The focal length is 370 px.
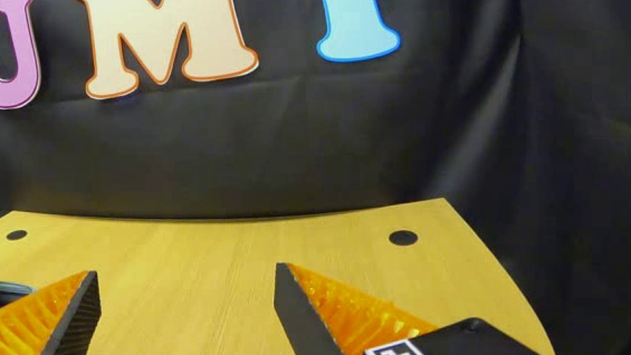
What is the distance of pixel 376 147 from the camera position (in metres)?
0.72

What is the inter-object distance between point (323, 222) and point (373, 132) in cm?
22.9

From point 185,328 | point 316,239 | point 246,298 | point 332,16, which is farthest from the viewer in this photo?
point 316,239

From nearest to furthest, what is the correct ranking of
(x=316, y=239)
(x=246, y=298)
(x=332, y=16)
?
1. (x=246, y=298)
2. (x=332, y=16)
3. (x=316, y=239)

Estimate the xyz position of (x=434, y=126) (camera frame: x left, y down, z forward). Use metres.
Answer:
(-0.259, -0.106, 0.722)

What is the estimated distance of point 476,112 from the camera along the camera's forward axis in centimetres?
73.1

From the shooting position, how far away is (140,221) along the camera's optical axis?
0.74m

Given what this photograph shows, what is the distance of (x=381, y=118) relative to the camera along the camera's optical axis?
693 millimetres

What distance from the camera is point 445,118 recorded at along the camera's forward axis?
72.1 centimetres

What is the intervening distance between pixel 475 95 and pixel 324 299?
2.346 feet

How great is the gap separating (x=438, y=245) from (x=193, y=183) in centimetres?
51.3

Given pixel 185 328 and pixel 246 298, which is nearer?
pixel 185 328

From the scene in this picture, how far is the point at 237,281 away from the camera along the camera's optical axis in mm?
559

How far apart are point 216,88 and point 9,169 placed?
0.59 metres

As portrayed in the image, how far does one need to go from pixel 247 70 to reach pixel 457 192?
0.56m

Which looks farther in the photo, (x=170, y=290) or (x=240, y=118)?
(x=240, y=118)

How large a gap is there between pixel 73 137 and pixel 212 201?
353mm

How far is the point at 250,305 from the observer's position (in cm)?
50.2

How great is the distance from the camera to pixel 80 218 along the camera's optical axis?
0.74 m

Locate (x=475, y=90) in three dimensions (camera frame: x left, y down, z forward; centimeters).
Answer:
(-36.4, -18.4, 70.6)

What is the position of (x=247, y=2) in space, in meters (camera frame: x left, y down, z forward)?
(0.109, -0.372, 0.590)

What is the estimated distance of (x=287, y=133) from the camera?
68.8 centimetres

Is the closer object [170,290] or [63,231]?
[170,290]
